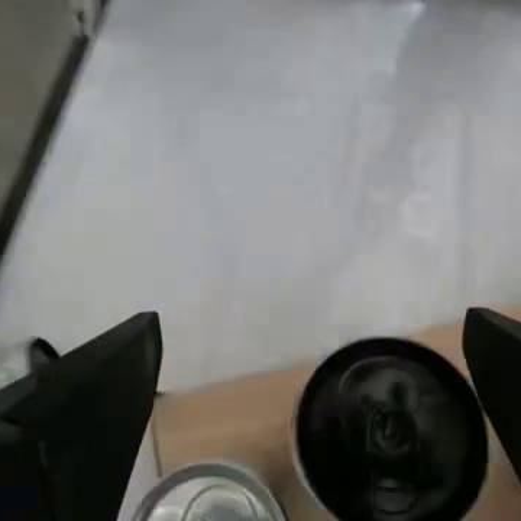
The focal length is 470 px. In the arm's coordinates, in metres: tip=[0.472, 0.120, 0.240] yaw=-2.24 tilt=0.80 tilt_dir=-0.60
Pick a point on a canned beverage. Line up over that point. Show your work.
Canned beverage: at (213, 491)
Going straight down, the gripper lands at: (309, 378)
Gap right in the picture ≈ -0.032 m
Gap up in the picture ≈ -0.033 m
Picture right, in the arm's axes = (cos(yaw), sin(yaw)) = (cos(-2.24), sin(-2.24)) = (-0.620, -0.784)
Picture up, in the arm's axes = (-sin(yaw), cos(yaw)) = (0.784, -0.620)
Move = gap right · picture right + gap up · picture up = -0.032 · (-0.620, -0.784) + (-0.033) · (0.784, -0.620) = (-0.006, 0.046) m
New position = tip + move = (0.472, 0.120) + (-0.006, 0.046) = (0.466, 0.166) m
Length of the move = √((-0.006)² + 0.046²) = 0.046 m
Lined up before the move (within 0.02 m)? 0.046 ≥ 0.02, so no
